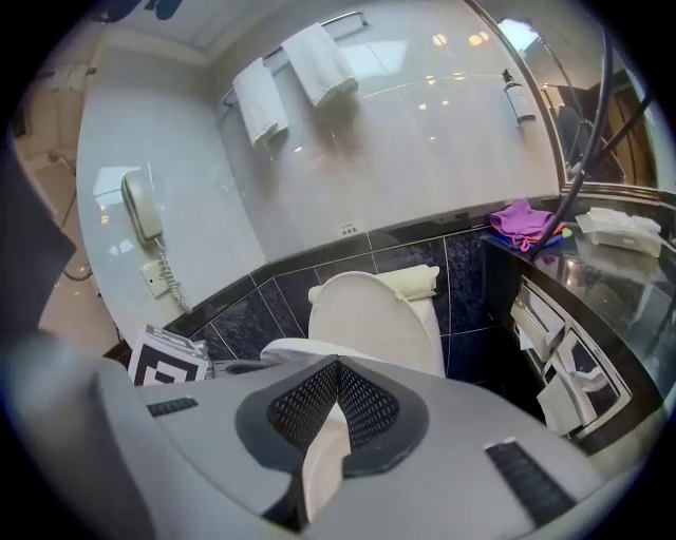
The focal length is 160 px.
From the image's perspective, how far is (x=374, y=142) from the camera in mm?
375

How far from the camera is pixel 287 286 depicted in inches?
27.57

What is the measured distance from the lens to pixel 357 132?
372 mm

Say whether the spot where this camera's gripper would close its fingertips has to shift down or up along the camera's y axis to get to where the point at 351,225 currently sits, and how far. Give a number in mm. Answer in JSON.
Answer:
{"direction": "up", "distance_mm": 217}

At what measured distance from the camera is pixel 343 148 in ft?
1.324

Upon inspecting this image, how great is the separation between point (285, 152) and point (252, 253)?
410mm

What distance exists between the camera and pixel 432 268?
43.5 centimetres

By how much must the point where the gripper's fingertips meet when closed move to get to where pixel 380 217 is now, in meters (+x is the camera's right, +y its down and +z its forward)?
(0.134, -0.231, 0.358)

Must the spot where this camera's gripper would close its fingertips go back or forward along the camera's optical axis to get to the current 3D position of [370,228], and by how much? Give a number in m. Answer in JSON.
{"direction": "forward", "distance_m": 0.381}

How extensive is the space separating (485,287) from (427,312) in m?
0.269

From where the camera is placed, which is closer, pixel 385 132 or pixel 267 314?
pixel 385 132

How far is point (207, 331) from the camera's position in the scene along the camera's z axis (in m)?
0.398

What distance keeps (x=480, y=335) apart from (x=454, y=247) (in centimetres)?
41.1

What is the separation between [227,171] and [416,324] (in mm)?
873

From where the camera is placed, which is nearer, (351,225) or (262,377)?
(262,377)

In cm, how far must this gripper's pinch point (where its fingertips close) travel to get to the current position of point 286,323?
68.9

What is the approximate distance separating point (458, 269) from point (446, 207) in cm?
20.4

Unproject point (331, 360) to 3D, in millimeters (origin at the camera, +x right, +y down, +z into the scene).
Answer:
(-5, 56, 98)

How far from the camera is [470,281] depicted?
0.449 m

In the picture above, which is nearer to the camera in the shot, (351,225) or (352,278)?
(352,278)

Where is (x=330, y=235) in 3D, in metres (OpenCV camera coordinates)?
(-0.031, -0.138, 0.538)

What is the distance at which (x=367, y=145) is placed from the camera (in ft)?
1.255

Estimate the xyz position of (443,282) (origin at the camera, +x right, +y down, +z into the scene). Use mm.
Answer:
(349, 22, 482)

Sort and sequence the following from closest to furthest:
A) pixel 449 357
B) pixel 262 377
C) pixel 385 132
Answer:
pixel 262 377 → pixel 385 132 → pixel 449 357

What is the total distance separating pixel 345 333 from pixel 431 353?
22.3 centimetres

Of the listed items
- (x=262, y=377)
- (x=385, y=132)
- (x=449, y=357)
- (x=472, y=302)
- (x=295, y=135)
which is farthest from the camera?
(x=449, y=357)

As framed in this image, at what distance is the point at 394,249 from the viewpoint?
19.32 inches
